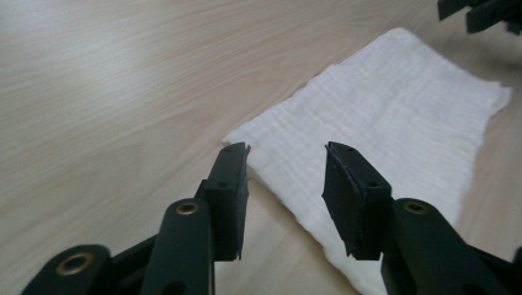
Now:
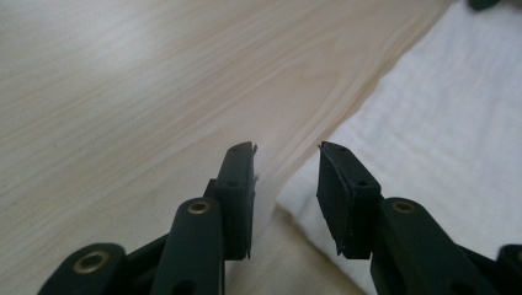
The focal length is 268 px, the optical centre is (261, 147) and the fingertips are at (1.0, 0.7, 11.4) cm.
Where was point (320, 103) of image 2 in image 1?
[265, 98]
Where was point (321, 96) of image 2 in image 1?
[267, 93]
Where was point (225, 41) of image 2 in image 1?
[200, 54]
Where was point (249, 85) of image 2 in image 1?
[215, 84]
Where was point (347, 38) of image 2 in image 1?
[291, 56]
